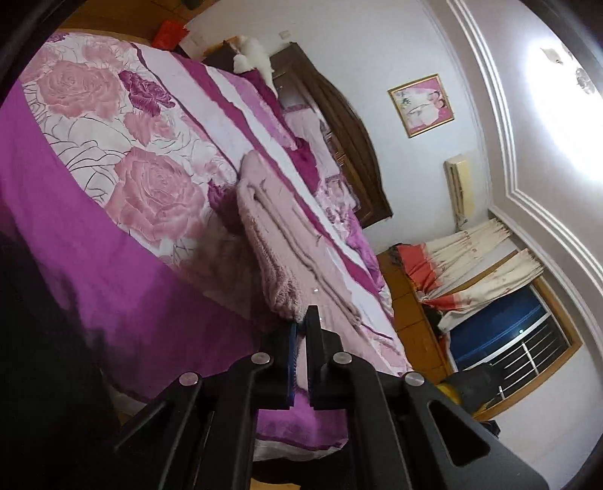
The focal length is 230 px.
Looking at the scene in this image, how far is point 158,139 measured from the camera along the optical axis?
0.207 metres

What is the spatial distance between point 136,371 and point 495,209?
361.0cm

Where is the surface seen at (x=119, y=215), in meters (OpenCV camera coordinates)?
(-0.145, -0.031, 0.140)

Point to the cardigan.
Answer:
(271, 241)

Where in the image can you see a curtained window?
(508,328)

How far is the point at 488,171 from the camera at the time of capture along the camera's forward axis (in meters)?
2.111

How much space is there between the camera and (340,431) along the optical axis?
0.332m

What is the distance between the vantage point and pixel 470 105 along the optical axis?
1677 millimetres

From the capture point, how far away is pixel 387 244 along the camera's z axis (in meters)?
2.791

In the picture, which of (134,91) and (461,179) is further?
(461,179)

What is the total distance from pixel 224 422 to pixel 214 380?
2.4 centimetres

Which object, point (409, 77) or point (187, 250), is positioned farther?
point (409, 77)

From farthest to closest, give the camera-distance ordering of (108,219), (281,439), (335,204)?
(335,204), (281,439), (108,219)

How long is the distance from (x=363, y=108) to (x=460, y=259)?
81.24 inches

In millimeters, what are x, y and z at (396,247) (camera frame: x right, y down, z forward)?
(1176, -71, 2712)

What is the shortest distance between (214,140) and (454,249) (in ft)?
9.696

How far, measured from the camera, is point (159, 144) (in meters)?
0.204

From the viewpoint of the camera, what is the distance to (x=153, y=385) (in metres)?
0.126

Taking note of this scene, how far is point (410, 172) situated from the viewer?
2.231 metres
